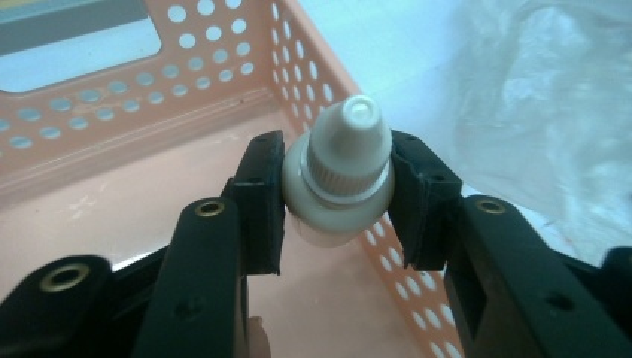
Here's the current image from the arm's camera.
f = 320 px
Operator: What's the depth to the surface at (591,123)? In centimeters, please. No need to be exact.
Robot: 23 cm.
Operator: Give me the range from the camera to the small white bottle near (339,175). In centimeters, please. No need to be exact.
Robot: 8 cm.
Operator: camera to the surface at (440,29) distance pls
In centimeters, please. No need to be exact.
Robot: 27 cm.
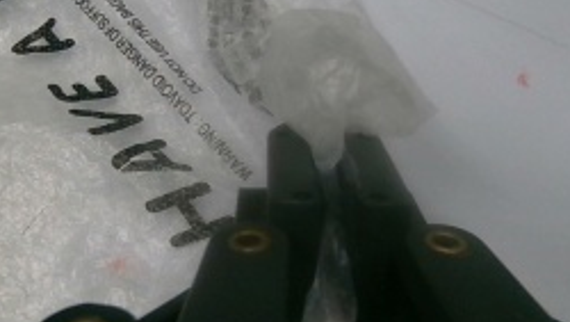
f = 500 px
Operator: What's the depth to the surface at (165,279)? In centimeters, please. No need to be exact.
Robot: 9 cm.
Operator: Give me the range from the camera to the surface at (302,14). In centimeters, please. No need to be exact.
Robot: 12 cm.
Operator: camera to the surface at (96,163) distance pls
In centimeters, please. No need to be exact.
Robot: 10 cm.
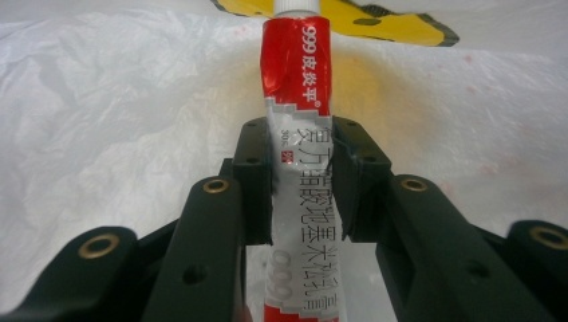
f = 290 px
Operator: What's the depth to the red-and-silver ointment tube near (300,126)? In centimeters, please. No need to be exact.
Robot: 9 cm.
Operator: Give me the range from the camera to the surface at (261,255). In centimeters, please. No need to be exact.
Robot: 11 cm.
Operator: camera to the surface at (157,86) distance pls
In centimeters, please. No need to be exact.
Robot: 16 cm.
